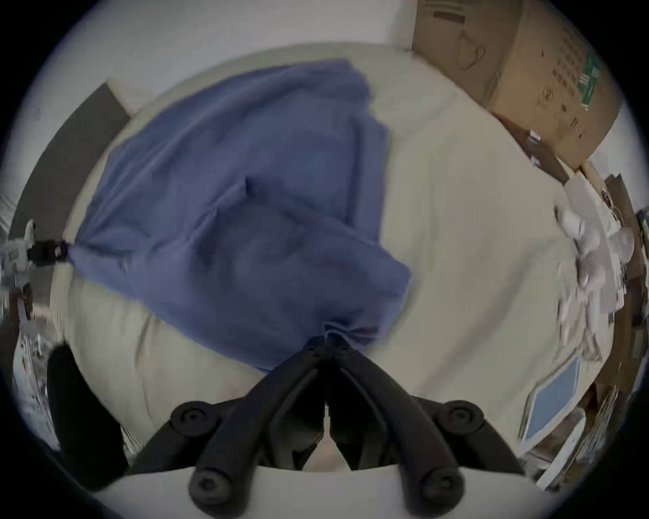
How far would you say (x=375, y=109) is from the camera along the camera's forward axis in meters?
0.179

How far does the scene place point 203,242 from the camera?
15.1 centimetres

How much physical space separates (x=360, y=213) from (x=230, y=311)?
0.132 m

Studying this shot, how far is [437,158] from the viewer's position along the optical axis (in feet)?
0.490

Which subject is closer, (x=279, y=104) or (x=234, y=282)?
(x=234, y=282)

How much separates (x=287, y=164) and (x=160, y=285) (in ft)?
0.571

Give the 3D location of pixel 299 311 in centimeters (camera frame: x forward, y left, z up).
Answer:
(13.5, 1.8, -3.8)

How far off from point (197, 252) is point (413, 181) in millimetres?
203

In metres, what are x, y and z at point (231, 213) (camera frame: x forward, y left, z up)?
(0.158, 0.085, 0.042)

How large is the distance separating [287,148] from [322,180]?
0.056 meters

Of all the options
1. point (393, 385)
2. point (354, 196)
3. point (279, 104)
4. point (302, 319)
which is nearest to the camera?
point (393, 385)

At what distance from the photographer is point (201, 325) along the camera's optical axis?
13.7 cm

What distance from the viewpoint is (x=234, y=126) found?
17.6 centimetres

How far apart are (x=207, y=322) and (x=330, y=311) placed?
10.5 cm

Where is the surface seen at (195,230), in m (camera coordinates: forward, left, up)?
(0.154, 0.122, 0.028)

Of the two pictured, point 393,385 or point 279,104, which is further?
point 279,104

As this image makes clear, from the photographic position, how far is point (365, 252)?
0.139 metres

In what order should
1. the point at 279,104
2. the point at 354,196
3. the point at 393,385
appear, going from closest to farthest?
1. the point at 393,385
2. the point at 354,196
3. the point at 279,104

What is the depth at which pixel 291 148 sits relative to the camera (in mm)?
170

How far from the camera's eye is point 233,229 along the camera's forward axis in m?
0.154

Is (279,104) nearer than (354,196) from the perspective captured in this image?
No

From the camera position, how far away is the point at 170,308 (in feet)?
0.456

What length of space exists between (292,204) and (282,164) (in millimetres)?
48
